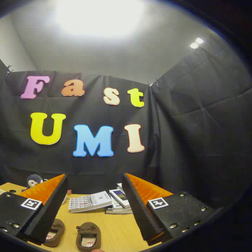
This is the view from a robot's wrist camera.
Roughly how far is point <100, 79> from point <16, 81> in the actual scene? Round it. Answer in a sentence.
The distance from point <100, 79> to point <16, 81> is 0.97 m.
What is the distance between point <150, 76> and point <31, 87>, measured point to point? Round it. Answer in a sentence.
The segment joining point <150, 76> and point <31, 87> has a length of 2.67 m.
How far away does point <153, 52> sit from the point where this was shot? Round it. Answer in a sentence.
Looking through the camera, point <153, 52> is about 1.98 m away.
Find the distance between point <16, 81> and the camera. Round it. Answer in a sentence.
Point <16, 81> lies at roughly 0.72 m from the camera.
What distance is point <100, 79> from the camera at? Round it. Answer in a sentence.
Point <100, 79> sits 1.20 m from the camera.
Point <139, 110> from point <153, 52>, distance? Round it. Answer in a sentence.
The distance of point <139, 110> from point <153, 52> is about 1.89 m.
